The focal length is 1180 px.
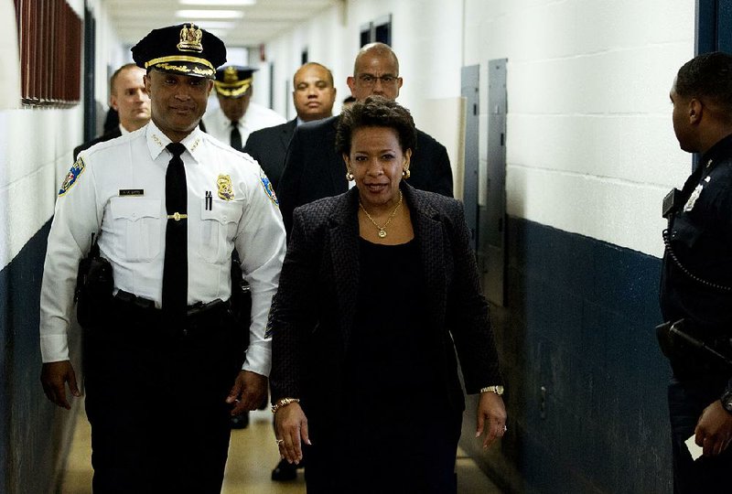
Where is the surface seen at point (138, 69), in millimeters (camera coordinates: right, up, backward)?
(-1114, 868, -5762)

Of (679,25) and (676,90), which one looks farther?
(679,25)

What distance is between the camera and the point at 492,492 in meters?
5.34

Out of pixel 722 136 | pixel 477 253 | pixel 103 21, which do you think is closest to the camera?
pixel 722 136

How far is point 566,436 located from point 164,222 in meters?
2.02

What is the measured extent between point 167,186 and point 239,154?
0.98 feet

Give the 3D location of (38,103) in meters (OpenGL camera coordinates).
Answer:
(-1.24, 0.54, -4.47)

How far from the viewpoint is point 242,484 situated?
5285 mm

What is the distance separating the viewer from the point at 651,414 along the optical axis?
3.63m

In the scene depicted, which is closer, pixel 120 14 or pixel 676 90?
pixel 676 90

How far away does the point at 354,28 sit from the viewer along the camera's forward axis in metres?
10.8

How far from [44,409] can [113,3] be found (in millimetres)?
9519

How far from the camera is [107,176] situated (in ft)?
10.6

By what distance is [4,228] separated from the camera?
3.14 m

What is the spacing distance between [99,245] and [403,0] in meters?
5.13

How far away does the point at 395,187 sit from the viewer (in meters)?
3.15

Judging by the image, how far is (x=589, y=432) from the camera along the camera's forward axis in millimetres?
4258

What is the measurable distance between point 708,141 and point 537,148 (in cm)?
212

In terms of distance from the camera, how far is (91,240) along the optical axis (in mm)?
3268

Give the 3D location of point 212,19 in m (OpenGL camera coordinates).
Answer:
(-2.16, 3.21, -16.58)

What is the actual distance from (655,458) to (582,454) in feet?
2.44

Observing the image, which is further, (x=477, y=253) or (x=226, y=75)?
(x=226, y=75)

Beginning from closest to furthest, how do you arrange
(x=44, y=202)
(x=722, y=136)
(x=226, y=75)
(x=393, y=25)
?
1. (x=722, y=136)
2. (x=44, y=202)
3. (x=226, y=75)
4. (x=393, y=25)
